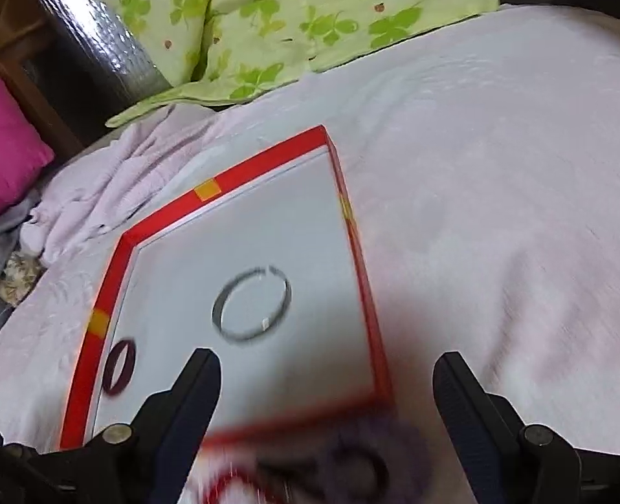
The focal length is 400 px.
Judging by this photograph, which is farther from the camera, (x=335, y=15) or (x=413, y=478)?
(x=335, y=15)

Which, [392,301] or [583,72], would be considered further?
[583,72]

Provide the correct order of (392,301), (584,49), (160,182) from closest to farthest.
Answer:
(392,301) < (584,49) < (160,182)

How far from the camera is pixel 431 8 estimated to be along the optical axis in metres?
0.51

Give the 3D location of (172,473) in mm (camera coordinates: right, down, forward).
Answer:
(-31, 50, 76)

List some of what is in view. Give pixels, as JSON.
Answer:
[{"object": "purple beaded bracelet", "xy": [381, 471]}]

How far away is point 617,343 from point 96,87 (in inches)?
49.46

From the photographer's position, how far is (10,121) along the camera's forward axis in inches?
27.49

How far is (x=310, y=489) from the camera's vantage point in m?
0.18

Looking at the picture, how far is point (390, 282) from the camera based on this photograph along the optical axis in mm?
250

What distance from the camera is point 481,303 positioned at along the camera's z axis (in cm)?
21.2

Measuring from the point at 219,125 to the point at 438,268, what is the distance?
1.606ft

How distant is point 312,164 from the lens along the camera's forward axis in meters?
0.37

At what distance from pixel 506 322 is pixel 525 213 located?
8.4 centimetres

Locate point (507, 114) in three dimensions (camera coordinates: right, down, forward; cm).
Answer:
(17.4, -12.2, 30.7)

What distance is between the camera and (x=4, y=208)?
735 millimetres

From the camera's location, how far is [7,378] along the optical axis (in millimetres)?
444

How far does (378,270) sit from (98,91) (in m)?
1.10
